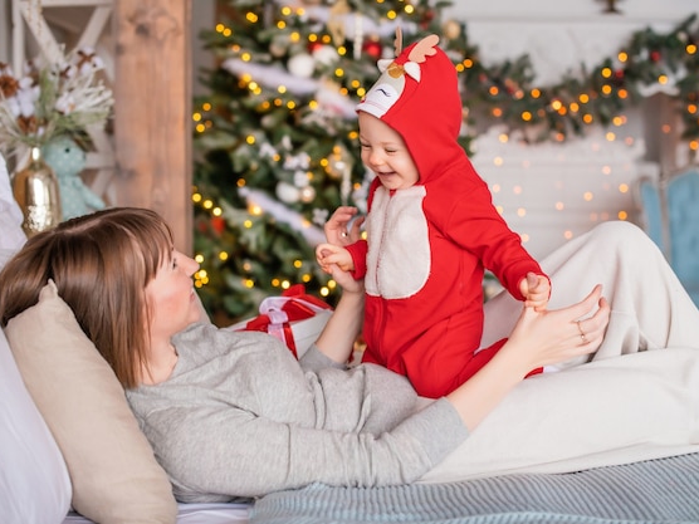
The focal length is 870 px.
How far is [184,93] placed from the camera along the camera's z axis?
320 centimetres

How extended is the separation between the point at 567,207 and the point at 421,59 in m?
3.91

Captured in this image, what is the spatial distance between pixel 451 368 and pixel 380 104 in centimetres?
52

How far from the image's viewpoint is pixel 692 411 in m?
1.55

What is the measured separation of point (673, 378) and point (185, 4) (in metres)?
2.33

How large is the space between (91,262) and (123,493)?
1.22ft

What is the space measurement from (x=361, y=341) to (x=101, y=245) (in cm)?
250

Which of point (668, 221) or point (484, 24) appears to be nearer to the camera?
point (668, 221)

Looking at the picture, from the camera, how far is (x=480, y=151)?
5.43 m

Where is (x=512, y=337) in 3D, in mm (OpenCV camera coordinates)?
(279, 129, 1489)

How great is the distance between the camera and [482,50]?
5.21m

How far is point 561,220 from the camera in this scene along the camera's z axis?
537cm

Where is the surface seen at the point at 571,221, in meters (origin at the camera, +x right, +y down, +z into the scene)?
(1.37, -0.25, 5.37)

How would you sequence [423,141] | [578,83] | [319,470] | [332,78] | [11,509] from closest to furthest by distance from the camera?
1. [11,509]
2. [319,470]
3. [423,141]
4. [332,78]
5. [578,83]

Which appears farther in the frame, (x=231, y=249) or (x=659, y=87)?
(x=659, y=87)

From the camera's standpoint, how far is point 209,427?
1.36 meters

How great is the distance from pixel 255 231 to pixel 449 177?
7.68 feet

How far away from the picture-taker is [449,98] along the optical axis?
172cm

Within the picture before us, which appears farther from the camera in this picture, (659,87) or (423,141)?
(659,87)

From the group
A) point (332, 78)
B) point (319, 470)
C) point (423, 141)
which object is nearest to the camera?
point (319, 470)

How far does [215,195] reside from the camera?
13.5ft

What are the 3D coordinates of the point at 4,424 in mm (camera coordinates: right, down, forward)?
(-478, 225, 1211)

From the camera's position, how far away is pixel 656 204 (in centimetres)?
440
